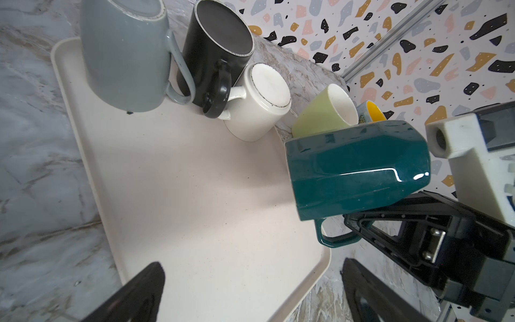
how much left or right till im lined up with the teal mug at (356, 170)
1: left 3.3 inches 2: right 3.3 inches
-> 2
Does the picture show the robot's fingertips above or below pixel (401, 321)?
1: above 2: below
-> 1
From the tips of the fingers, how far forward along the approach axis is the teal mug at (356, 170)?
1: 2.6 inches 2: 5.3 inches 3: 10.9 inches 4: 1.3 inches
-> 1
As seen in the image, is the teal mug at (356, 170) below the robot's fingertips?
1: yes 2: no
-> 2
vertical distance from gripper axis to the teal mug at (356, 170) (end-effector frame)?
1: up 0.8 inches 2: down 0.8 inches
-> 1
